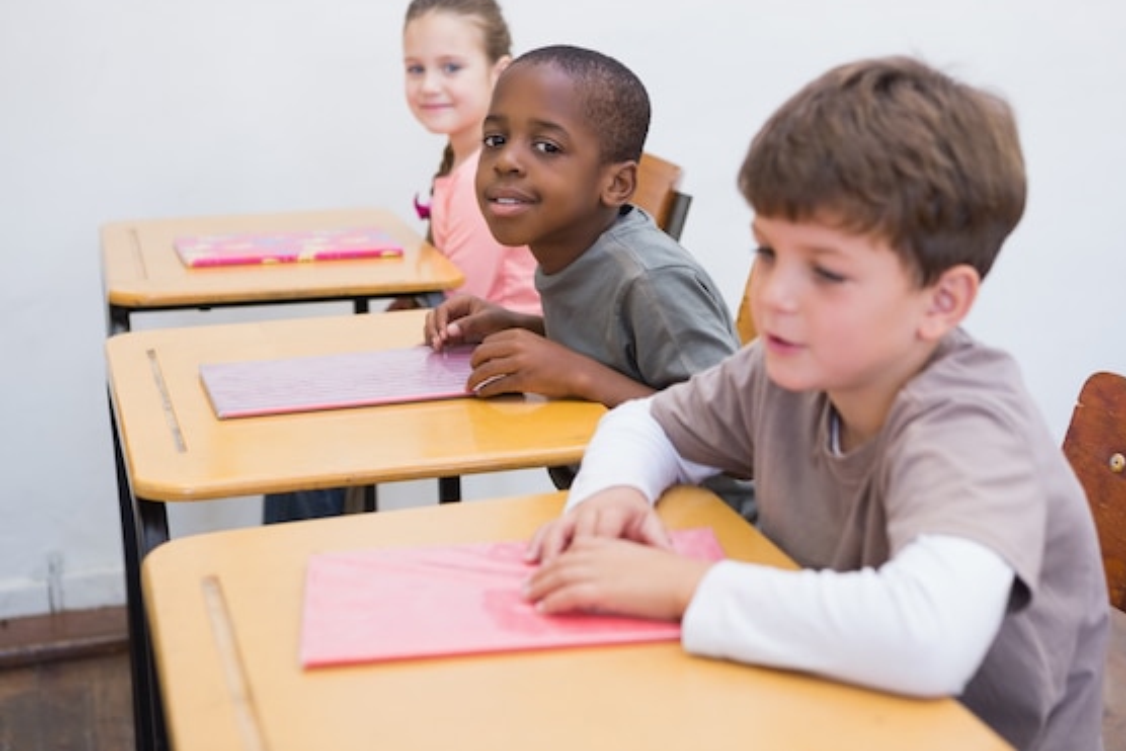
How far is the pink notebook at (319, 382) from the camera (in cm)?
180.5
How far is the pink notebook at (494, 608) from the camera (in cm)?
113.2
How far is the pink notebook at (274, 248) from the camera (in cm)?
258.8
